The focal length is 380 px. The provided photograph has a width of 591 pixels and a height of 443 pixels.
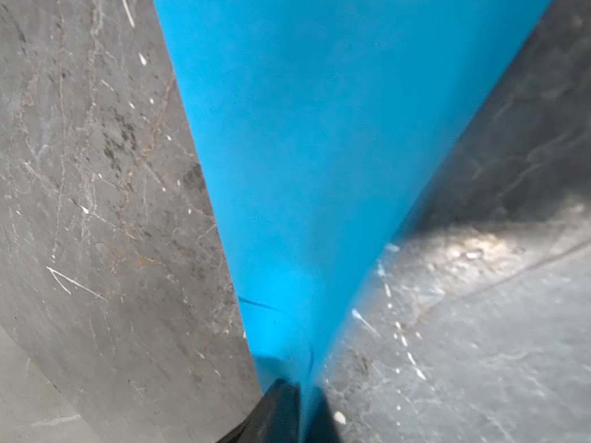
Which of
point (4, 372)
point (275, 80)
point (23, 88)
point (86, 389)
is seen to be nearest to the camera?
point (275, 80)

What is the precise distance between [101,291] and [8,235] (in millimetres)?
108

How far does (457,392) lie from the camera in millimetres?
123

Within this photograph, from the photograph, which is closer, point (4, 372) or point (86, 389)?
point (86, 389)

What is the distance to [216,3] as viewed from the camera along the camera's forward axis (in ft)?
0.291

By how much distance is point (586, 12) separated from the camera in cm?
5.8

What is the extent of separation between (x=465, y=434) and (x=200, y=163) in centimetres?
12.2

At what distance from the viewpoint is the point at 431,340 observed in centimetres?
11.7

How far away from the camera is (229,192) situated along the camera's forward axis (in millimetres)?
121

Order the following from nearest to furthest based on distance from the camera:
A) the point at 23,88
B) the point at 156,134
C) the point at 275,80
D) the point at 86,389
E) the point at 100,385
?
the point at 275,80 < the point at 156,134 < the point at 23,88 < the point at 100,385 < the point at 86,389

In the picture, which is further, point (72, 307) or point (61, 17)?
point (72, 307)

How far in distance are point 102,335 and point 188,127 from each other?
0.761 feet

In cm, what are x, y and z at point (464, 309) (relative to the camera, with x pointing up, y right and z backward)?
(-2.2, 4.5, -10.4)

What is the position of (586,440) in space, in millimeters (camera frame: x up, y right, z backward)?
(-54, 78, -107)

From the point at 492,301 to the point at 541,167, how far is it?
3.7cm

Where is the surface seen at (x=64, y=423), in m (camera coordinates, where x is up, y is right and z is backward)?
(-0.283, -0.350, -0.618)

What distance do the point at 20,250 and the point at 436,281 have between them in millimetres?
311

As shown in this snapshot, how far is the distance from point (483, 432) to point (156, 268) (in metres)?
0.148

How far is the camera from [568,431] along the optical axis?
108 mm

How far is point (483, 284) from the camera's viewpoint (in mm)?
97

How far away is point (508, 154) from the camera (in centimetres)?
7.6

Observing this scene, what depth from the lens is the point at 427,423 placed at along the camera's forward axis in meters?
0.140
